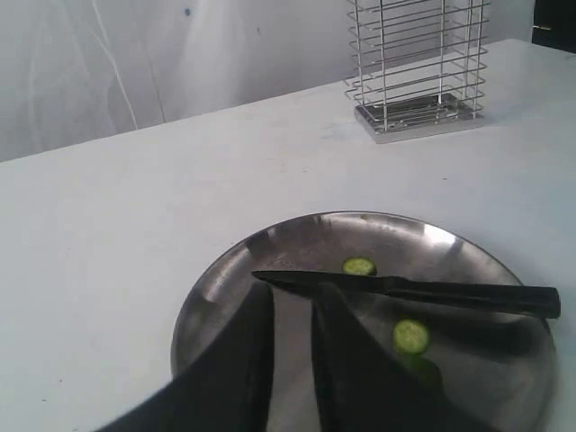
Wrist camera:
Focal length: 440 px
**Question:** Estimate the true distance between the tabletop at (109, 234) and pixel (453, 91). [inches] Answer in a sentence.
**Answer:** Pixel (453, 91) lies at a distance from the tabletop at (109, 234) of about 22.6 in.

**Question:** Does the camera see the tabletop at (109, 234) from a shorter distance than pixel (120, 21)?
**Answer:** Yep

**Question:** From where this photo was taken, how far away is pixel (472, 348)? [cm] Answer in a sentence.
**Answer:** Along the camera's viewing axis, pixel (472, 348) is 29.5 cm out.

